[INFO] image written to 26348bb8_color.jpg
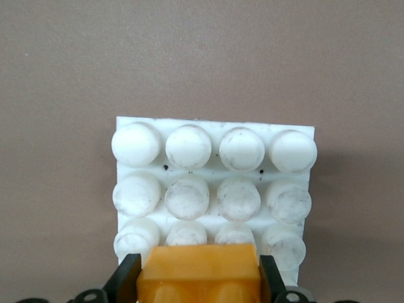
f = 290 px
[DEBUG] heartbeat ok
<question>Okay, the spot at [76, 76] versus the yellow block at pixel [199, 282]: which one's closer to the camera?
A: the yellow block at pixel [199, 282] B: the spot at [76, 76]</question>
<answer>A: the yellow block at pixel [199, 282]</answer>
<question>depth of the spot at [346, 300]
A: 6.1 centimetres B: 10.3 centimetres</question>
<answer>B: 10.3 centimetres</answer>
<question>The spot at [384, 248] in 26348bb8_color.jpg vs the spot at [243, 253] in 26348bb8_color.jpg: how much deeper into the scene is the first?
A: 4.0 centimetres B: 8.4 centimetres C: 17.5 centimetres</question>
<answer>A: 4.0 centimetres</answer>
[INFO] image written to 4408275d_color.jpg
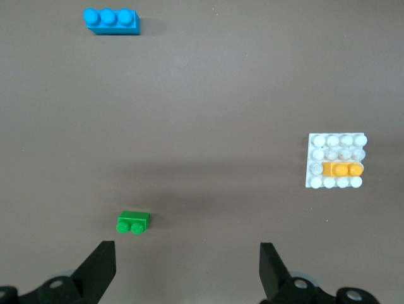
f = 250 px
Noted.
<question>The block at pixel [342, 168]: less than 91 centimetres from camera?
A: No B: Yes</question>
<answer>B: Yes</answer>
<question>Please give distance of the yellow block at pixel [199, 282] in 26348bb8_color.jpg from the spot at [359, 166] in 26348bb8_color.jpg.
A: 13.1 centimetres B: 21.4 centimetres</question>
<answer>A: 13.1 centimetres</answer>
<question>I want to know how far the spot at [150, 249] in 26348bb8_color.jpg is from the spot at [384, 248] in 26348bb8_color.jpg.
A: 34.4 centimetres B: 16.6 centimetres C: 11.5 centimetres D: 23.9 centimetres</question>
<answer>B: 16.6 centimetres</answer>
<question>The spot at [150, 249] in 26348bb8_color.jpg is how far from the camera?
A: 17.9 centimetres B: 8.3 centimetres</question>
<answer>A: 17.9 centimetres</answer>
